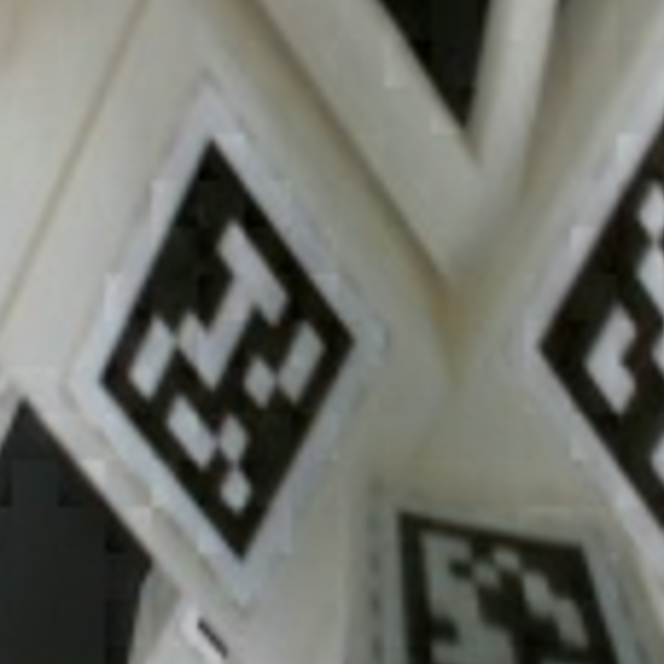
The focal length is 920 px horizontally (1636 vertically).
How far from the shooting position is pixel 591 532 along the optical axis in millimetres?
99

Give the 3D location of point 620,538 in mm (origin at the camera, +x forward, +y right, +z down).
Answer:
(100, 32, 13)

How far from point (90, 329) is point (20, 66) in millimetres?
16

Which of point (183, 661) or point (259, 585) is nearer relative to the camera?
point (259, 585)

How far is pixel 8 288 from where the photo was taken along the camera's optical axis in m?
0.097

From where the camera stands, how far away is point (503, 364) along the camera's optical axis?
98 mm

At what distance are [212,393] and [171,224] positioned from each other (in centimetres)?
1.1

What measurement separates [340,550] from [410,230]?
0.85 inches

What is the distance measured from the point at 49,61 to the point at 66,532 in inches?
5.19

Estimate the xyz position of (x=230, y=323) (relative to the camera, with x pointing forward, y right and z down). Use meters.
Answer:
(0.097, -0.011, -0.001)

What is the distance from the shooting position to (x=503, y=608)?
0.086m

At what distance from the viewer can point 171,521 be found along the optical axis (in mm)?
101

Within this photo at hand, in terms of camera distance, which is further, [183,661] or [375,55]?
[183,661]

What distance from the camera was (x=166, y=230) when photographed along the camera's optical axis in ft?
0.313

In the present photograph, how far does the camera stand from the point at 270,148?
0.094 m

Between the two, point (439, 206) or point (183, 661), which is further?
point (183, 661)

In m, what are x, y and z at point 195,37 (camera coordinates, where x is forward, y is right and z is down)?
(0.092, -0.014, -0.016)

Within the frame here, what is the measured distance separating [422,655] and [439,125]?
35 mm

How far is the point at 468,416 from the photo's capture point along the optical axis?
0.326 ft

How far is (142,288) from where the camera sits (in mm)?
97
